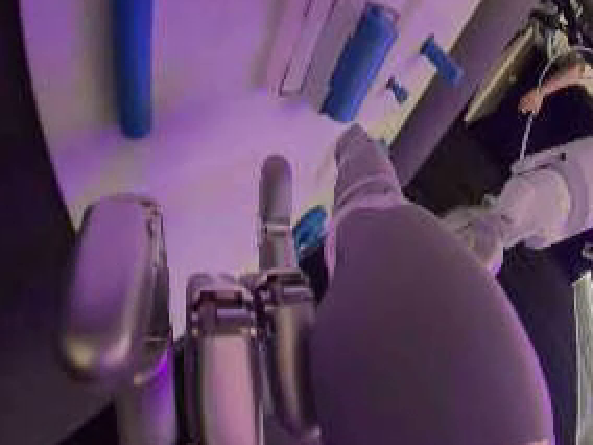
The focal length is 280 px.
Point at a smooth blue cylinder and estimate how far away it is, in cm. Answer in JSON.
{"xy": [366, 49], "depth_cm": 14.1}
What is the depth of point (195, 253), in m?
0.21
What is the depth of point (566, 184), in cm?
30.7
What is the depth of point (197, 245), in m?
0.20
